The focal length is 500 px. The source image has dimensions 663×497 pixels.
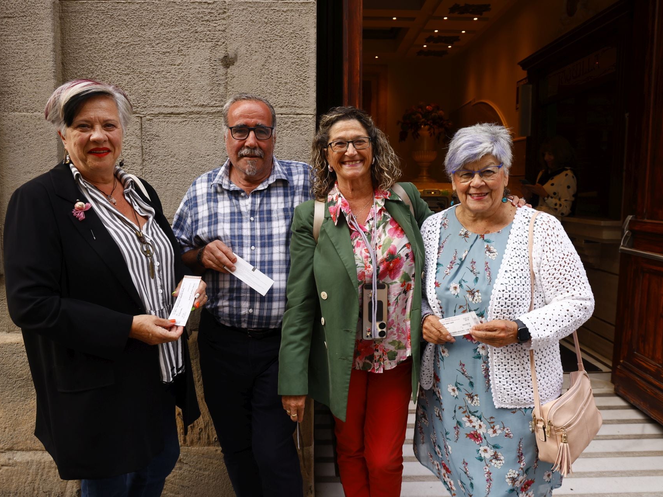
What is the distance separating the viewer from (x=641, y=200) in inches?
147

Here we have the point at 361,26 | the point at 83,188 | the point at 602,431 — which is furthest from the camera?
the point at 602,431

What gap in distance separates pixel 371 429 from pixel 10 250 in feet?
5.30

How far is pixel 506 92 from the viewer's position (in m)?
8.42

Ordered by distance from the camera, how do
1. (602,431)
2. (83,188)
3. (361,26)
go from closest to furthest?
(83,188) → (361,26) → (602,431)

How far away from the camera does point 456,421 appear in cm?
209

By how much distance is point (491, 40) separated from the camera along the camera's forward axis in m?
9.07

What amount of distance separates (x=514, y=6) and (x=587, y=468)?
7095 mm

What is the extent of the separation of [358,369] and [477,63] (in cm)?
920

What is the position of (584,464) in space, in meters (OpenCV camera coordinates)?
(1.63, 1.39, 3.24)

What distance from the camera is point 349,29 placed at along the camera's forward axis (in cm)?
268

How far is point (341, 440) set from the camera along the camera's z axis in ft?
7.58

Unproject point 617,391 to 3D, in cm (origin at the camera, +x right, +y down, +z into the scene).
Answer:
(226, 113, 399)

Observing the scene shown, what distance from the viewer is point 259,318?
7.39ft

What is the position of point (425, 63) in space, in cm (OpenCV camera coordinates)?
(208, -413, 1121)

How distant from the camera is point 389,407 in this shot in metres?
2.26

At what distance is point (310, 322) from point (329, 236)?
1.27 ft

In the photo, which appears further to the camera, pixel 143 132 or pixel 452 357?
pixel 143 132

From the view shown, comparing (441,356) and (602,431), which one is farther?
(602,431)

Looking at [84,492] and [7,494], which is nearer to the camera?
[84,492]

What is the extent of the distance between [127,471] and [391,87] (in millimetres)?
10377

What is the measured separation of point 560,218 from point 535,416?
168 inches

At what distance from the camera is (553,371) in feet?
6.67
